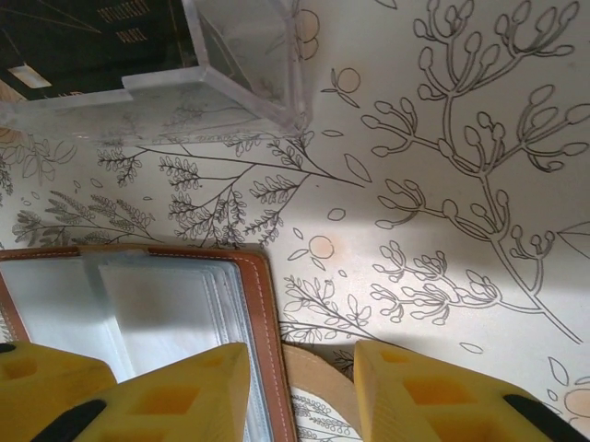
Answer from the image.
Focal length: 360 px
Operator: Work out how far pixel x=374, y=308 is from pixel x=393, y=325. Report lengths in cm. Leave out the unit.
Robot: 0.9
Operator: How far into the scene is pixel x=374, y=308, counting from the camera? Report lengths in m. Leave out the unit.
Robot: 0.126
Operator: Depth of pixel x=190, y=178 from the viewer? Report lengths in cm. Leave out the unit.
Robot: 13.8
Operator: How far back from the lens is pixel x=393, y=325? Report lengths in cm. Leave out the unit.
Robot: 12.5
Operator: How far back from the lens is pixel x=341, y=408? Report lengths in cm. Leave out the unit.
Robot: 14.7
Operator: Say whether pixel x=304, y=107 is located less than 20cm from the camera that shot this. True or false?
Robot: True
